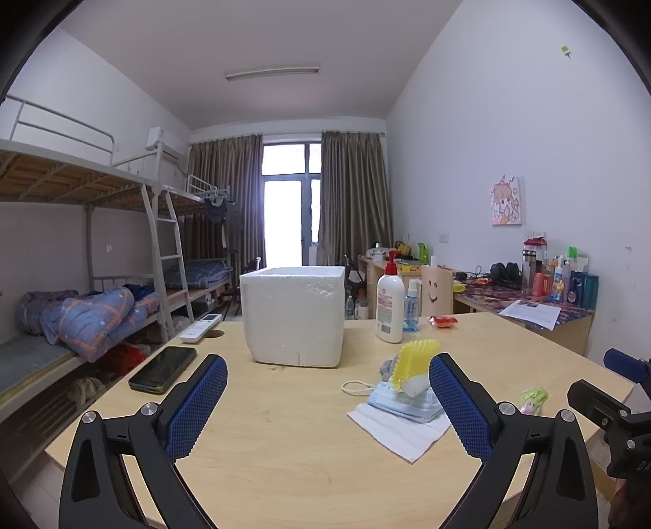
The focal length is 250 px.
- Where in the image do you see the red packet, and how far from the camera (in inches)?
- <443, 321>, 23 in
- Depth of the white foam box from the viewer? No need to be exact.
- 16 in
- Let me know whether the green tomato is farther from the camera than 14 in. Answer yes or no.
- No green tomato in this image
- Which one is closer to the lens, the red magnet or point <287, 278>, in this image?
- Not found
- Tell me the distance between the camera and point <175, 151>. No need to be exact.
- 114 in
- Locate the white remote and estimate the distance from the camera (inches).
- <202, 326>, 22 in
